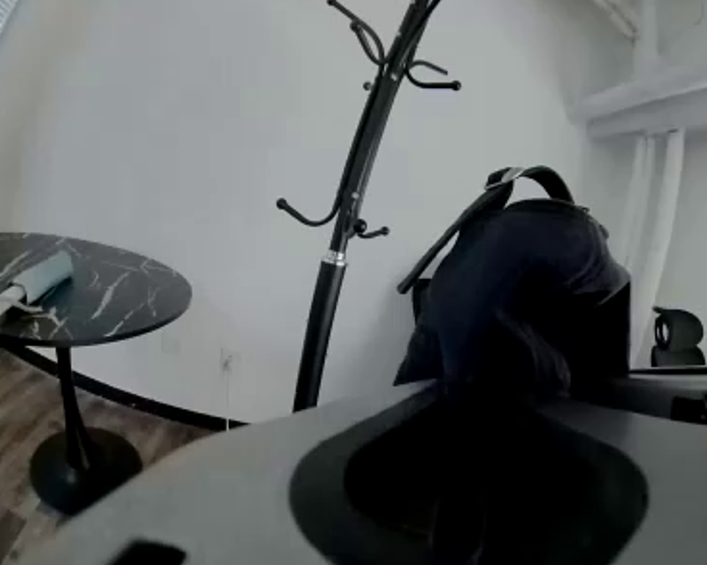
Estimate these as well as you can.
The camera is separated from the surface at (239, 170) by 110 cm.
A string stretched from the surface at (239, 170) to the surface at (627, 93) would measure 184 cm.
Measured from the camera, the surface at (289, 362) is 127 cm away.
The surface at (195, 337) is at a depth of 120 cm.
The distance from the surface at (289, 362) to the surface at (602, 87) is 238 cm.
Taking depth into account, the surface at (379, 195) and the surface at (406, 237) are 21 cm apart.
